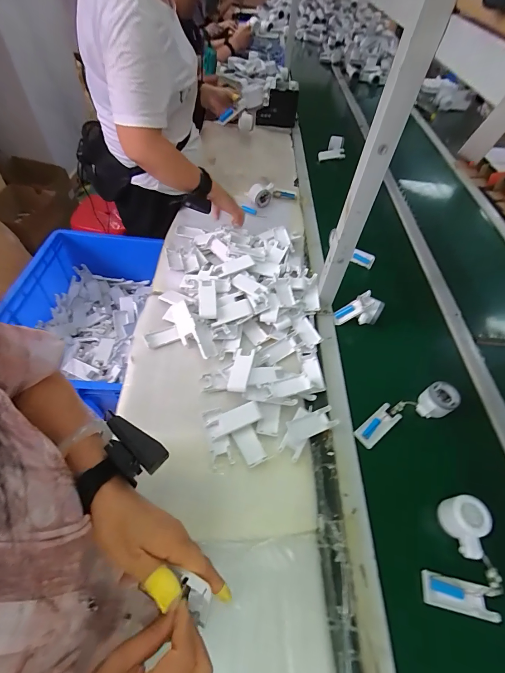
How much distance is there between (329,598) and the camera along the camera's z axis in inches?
17.84

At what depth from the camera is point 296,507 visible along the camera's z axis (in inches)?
20.17

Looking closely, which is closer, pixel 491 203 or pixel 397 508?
pixel 397 508

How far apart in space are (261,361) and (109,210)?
29.57 inches

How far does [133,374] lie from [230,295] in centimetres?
26.7

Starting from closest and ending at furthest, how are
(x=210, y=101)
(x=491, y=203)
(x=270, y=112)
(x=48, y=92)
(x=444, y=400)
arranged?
1. (x=444, y=400)
2. (x=48, y=92)
3. (x=210, y=101)
4. (x=491, y=203)
5. (x=270, y=112)

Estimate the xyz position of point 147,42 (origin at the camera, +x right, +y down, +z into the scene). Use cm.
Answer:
(-20.0, -56.1, 60.1)

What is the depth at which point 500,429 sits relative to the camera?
66.7 cm

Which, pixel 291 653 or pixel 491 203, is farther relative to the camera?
pixel 491 203

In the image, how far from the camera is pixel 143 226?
3.399 ft

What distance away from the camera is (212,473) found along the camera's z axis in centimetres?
52.7

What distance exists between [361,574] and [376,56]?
2.682 m

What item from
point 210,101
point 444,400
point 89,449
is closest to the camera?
point 89,449

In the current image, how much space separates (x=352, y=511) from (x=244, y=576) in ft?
0.655

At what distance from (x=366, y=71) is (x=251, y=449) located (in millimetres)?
2393

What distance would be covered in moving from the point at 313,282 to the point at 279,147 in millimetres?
844

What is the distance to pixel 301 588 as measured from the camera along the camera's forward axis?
451 millimetres

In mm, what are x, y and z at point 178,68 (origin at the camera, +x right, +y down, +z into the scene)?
(-163, -593, 697)

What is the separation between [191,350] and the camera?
67.8 cm

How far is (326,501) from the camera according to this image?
1.735 ft

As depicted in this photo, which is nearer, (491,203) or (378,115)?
(378,115)

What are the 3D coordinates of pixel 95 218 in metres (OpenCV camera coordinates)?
(-0.520, -0.389, 1.043)

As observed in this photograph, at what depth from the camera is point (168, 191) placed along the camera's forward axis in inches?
35.83
